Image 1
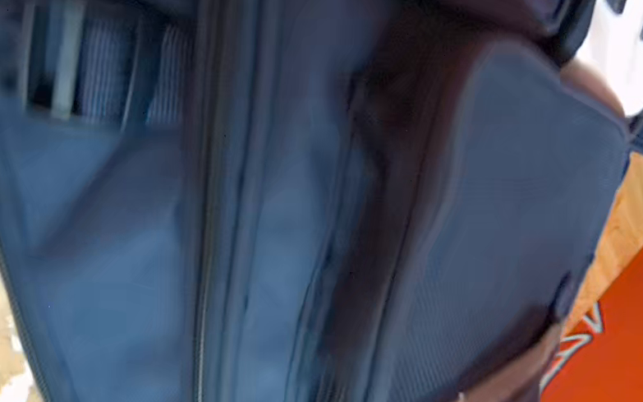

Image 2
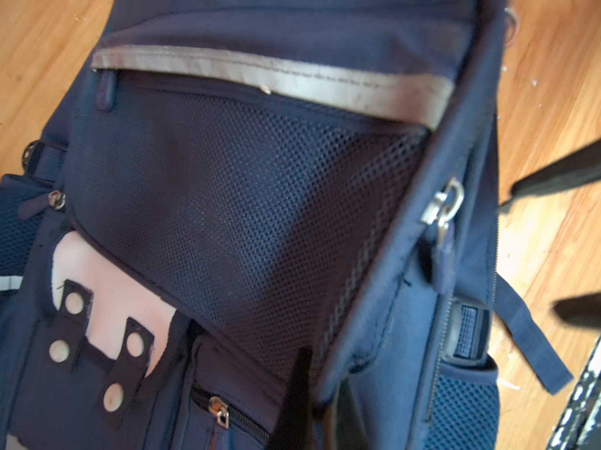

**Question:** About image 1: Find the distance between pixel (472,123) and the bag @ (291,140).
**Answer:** About 47 mm apart.

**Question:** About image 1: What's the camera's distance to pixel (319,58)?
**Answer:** Roughly 133 mm.

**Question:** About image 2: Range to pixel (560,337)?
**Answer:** Roughly 213 mm.

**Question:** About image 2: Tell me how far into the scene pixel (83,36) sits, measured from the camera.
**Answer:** Estimated at 278 mm.

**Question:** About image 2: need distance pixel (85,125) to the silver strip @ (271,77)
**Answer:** Best guess: 157 mm.

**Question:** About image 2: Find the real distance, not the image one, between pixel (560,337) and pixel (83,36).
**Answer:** Roughly 546 mm.

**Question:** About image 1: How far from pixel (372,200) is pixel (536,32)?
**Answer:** That's roughly 87 mm.

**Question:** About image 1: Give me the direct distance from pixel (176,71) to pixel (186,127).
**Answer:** I'd say 14 mm.

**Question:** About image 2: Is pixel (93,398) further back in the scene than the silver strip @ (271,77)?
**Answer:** Yes

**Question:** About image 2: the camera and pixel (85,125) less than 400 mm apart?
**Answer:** Yes

